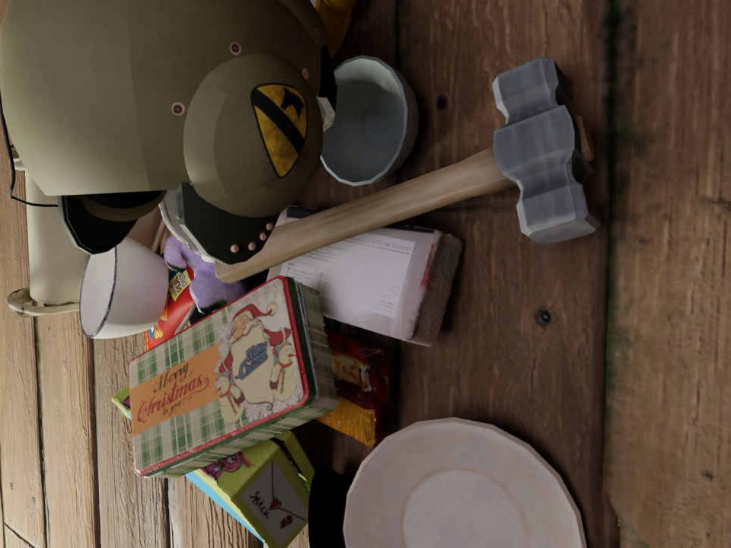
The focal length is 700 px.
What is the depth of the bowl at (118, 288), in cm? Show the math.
Edges: (126, 238), (126, 336)
True span: about 10.8 cm
Span in pixels = 336 - 238 = 98 px
Depth = focal length * true span / span in pixels = 700 * 10.8 / 98 = 77.1 cm
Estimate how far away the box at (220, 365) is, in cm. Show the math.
Edges: (131, 422), (327, 338)
True span: about 18.2 cm
Span in pixels = sqrt((327 - 131)^2 + (422 - 338)^2) = 213 px
Depth = focal length * true span / span in pixels = 700 * 18.2 / 213 = 59.8 cm
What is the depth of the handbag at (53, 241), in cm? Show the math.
Edges: (18, 154), (15, 313)
True span: about 18.7 cm
Span in pixels = sqrt((18 - 15)^2 + (313 - 154)^2) = 159 px
Depth = focal length * true span / span in pixels = 700 * 18.7 / 159 = 82.3 cm
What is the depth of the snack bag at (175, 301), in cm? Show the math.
Edges: (173, 236), (148, 349)
True span: about 13.4 cm
Span in pixels = sqrt((173 - 148)^2 + (349 - 236)^2) = 116 px
Depth = focal length * true span / span in pixels = 700 * 13.4 / 116 = 80.9 cm
